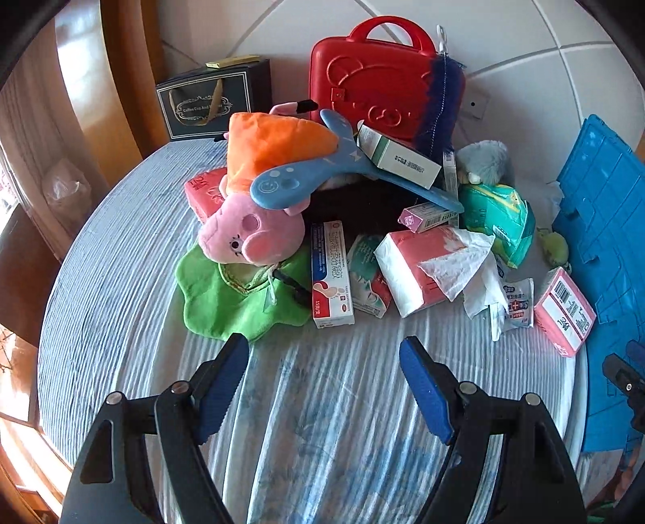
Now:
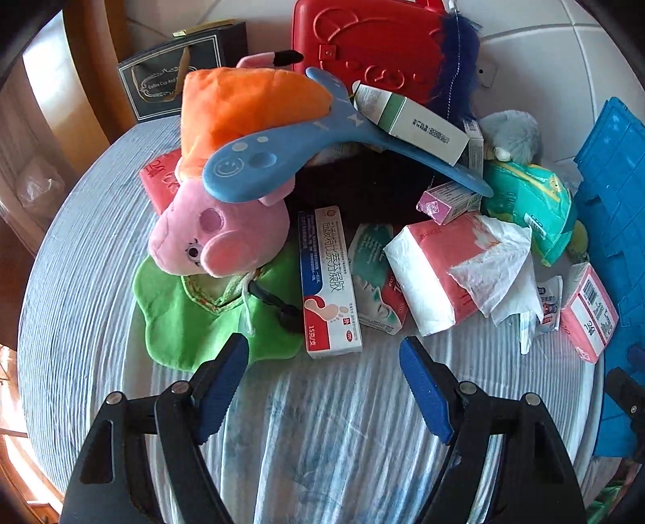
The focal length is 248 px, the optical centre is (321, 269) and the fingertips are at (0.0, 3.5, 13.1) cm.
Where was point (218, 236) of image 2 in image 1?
[255, 234]
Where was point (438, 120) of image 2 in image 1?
[415, 155]
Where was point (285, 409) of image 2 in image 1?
[293, 370]
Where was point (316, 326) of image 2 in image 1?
[321, 301]
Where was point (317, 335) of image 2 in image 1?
[321, 307]
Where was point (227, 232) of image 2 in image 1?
[261, 231]
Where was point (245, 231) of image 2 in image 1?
[274, 232]
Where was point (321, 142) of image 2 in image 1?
[329, 173]
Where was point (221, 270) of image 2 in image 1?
[256, 258]
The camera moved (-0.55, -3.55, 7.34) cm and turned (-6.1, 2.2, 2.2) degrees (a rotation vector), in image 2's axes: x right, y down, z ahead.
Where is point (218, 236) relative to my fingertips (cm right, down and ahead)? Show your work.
In image 1: (255, 234)
Lens distortion: small
Corrected for the turn = (255, 234) rotated by (6.1, -2.2, -2.2) degrees = (241, 209)
Parallax in y = 209 - 236 = -27 px
Pixels from centre = 209 - 269 = -60 px
Depth = (focal length * move down - pixels from centre * move ahead) / parallax = (248 * (-3.55) - (-60) * 7.34) / (-27) = (-880.4 - (-440.4)) / (-27) = -440 / (-27) = 16.3 cm
Right of the camera: about -7.2 cm
Down from the camera: about -2.3 cm
Offset = (right, down, depth) - fingertips = (-7.2, -2.3, 16.3) - (0.0, 3.5, 13.1) = (-7.2, -5.8, 3.2) cm
Between the fingers? no
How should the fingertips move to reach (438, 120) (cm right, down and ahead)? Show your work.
In image 1: (415, 155)
Lens distortion: too large to triangulate
Depth: about 15.9 cm
Right of the camera: about 9.6 cm
Down from the camera: about -12.1 cm
Offset = (right, down, depth) - fingertips = (9.6, -12.1, 15.9) - (0.0, 3.5, 13.1) = (9.6, -15.6, 2.8) cm
Between the fingers? no
